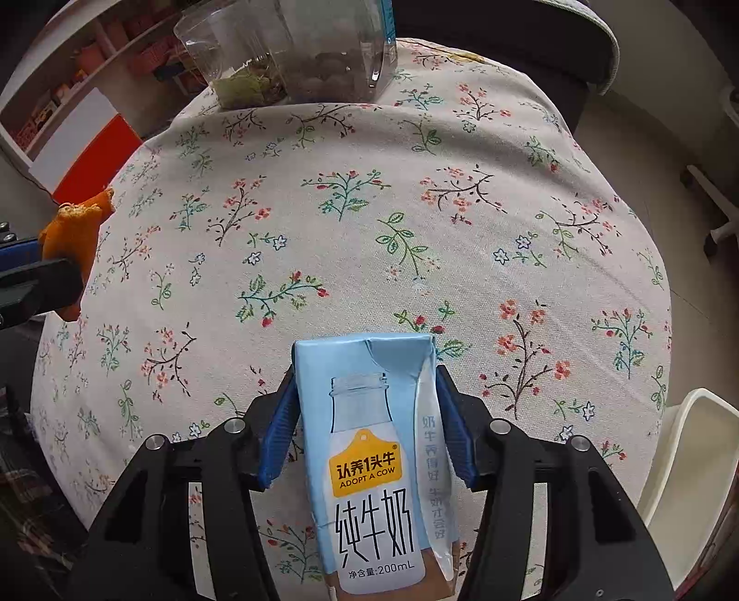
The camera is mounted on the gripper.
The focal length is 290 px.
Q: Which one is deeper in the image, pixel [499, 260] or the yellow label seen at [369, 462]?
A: pixel [499, 260]
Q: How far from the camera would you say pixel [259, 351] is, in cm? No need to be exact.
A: 14 centimetres
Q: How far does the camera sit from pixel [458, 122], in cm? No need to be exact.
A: 16 centimetres
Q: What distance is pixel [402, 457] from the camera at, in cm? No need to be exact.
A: 8 centimetres
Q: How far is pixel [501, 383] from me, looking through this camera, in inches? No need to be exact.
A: 5 inches
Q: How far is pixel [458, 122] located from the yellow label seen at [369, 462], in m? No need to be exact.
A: 0.21 metres
